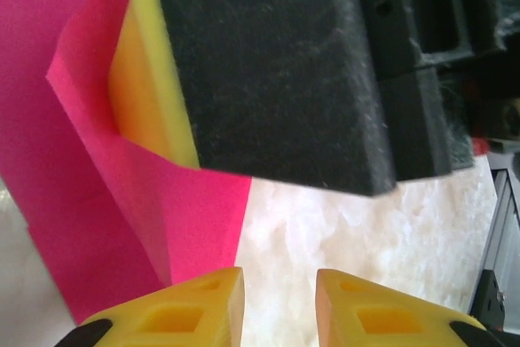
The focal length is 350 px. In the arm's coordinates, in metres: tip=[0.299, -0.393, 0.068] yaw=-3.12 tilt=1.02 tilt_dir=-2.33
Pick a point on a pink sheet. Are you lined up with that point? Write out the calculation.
Pink sheet: pixel (127, 224)
Where the gripper would land, going straight down: (176, 269)
Gap right in the picture ~ -0.019 m
Gap up in the picture ~ 0.016 m
Picture right, in the arm's axes = (cos(yaw), sin(yaw)) = (cos(-3.12), sin(-3.12)) = (-1.000, -0.022)
Picture up, in the arm's axes = (-sin(yaw), cos(yaw)) = (0.022, -1.000)
Move = gap right * picture right + gap up * picture up = -0.019 * (-1.000, -0.022) + 0.016 * (0.022, -1.000) = (0.019, -0.016) m
New position = tip + move = (0.299, -0.393) + (0.019, -0.016) = (0.318, -0.409) m
Length of the move = sqrt(0.019**2 + (-0.016)**2) = 0.025 m
Lined up (within 0.02 m)? 0.025 >= 0.02, so no
